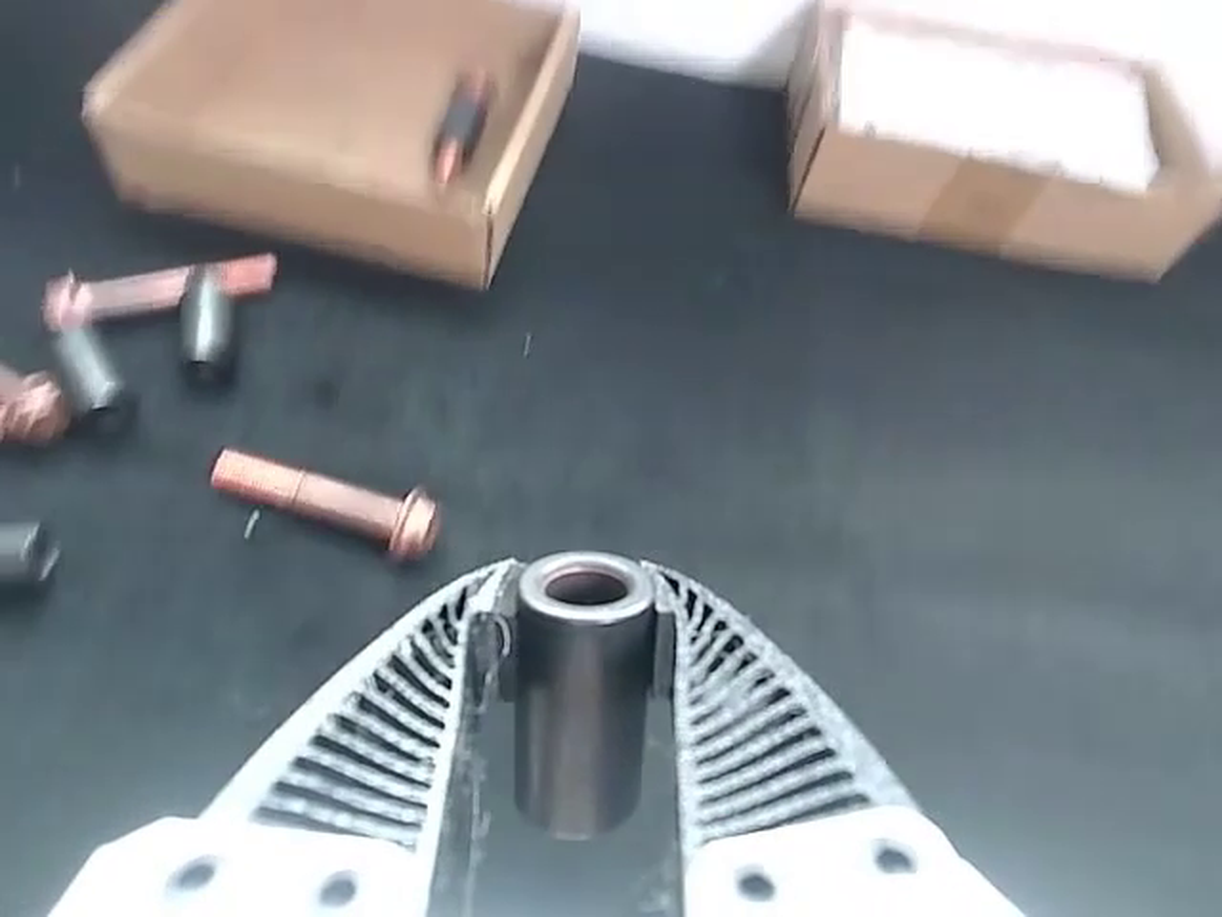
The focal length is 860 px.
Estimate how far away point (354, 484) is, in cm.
31.5
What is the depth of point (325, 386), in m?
0.34
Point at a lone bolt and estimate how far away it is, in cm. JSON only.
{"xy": [327, 501], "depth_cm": 29.8}
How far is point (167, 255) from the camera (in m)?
0.36
